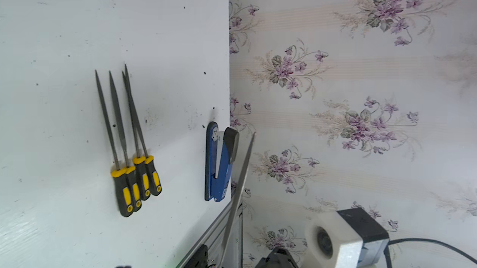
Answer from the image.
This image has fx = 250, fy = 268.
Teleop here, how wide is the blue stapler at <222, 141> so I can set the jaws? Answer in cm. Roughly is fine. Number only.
6
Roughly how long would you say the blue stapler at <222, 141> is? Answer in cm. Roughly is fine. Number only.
14
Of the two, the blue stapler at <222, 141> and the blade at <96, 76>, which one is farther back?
blue stapler
